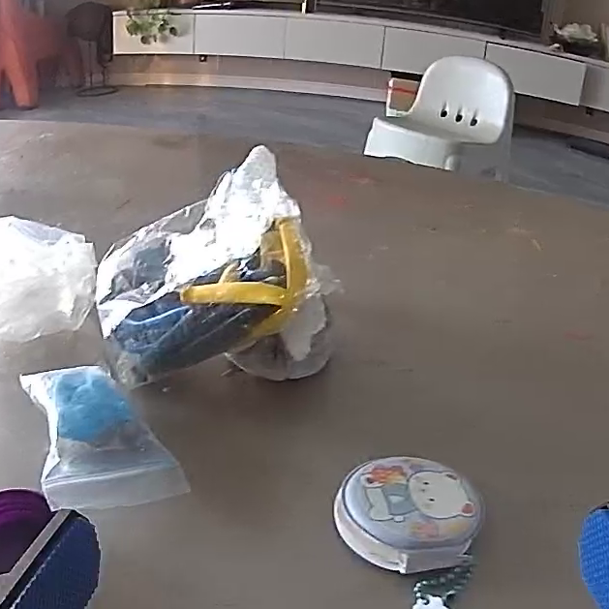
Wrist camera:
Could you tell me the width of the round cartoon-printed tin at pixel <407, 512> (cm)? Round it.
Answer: About 6 cm across.
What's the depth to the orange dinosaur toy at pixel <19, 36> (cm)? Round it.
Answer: I'd estimate 229 cm.
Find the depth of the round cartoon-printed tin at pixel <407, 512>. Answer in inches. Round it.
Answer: Roughly 8 in.
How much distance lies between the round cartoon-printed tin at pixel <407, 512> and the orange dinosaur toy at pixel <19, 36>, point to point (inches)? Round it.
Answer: Straight line: 121 in.
